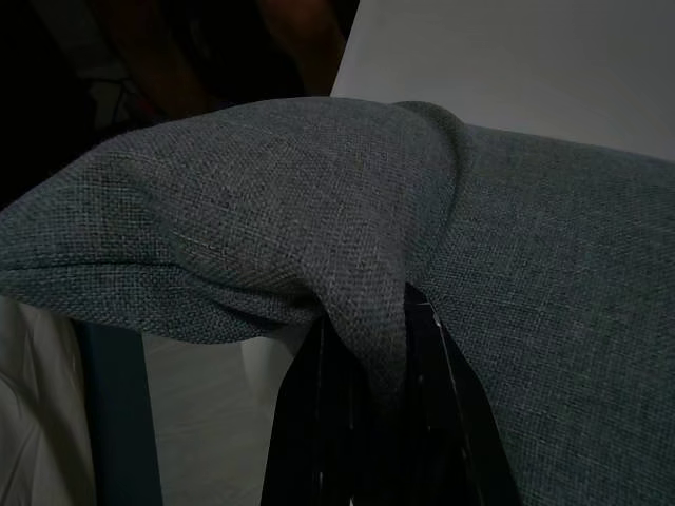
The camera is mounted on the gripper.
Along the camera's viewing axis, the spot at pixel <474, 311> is 0.102 meters out.
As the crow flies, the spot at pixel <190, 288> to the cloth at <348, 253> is 0.035 meters.
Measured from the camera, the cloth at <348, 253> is 0.076 meters away.
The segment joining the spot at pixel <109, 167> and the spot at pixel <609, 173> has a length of 0.135 meters.
